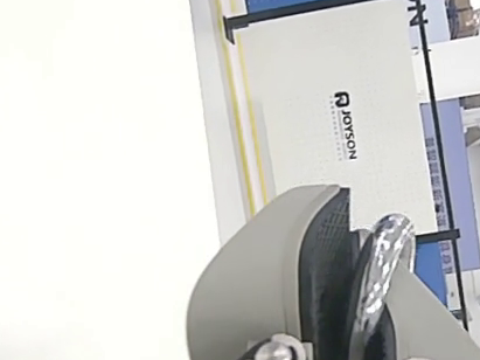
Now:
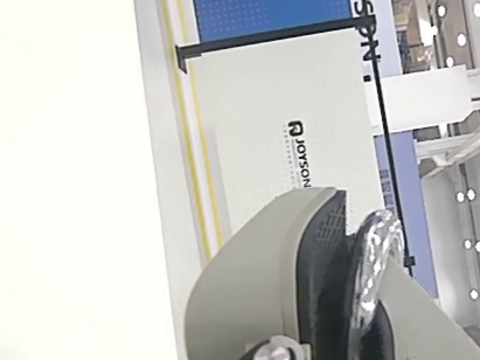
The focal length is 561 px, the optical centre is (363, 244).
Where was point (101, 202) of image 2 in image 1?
[158, 189]
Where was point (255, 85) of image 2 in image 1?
[301, 55]
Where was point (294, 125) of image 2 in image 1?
[341, 96]
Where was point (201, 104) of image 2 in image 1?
[248, 76]
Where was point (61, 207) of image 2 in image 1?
[122, 197]
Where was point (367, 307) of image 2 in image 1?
moved
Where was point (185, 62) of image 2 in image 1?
[232, 33]
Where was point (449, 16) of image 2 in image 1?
out of view
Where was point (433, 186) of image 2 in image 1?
out of view
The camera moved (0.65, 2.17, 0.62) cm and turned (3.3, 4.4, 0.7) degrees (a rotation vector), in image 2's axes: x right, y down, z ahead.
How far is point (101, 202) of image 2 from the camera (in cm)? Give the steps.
Same point in image 1: (158, 189)
Lens distortion: small
Without the rotation = (158, 189) rotated by (-3.3, -4.4, -0.7) degrees = (108, 223)
Disparity in y = 223 - 202 = 21 px
Pixels from centre = 223 - 244 = -21 px
Depth = (focal length · move down - pixels from centre · move ahead) / disparity = (561 · 2.17 - (-21) · 0.62) / 21 = (1217.37 - (-13.02)) / 21 = 1230.39 / 21 = 58.6 cm
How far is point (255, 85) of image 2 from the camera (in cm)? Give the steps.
Same point in image 1: (301, 55)
Lens distortion: small
Without the rotation = (301, 55) rotated by (-3.3, -4.4, -0.7) degrees = (256, 89)
Disparity in y = 89 - 85 = 4 px, too small to triangulate
Depth ≈ 318.3 cm
